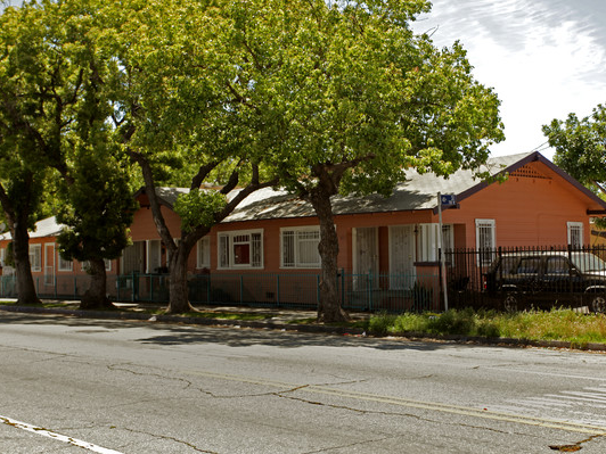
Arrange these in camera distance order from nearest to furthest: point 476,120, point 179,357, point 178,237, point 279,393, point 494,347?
point 279,393 < point 179,357 < point 494,347 < point 476,120 < point 178,237

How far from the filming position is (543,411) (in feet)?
25.5

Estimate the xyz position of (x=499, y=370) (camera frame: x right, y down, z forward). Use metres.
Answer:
(3.01, 2.20, 11.13)

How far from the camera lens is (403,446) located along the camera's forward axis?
6.35 m

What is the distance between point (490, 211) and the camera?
24656mm

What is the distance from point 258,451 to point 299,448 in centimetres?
36

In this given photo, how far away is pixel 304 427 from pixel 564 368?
5.99 m

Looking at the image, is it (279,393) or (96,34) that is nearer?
(279,393)

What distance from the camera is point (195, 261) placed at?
3164cm

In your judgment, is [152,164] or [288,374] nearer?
[288,374]

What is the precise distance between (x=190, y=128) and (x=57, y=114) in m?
9.65

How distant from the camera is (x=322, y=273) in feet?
66.4

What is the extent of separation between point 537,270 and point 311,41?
8.73 m

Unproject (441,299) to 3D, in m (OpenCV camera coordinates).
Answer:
(4.04, 2.13, 21.23)

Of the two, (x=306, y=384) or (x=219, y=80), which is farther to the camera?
(x=219, y=80)

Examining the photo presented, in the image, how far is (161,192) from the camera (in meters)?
31.7

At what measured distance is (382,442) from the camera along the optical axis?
257 inches

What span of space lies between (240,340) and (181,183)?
106ft

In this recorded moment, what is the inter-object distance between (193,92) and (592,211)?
57.1ft

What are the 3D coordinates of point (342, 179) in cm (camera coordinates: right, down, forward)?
(120, -146, 2225)

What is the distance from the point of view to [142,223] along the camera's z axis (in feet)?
110

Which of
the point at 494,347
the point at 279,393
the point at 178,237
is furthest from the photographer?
the point at 178,237

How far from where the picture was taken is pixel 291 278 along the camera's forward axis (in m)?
26.3
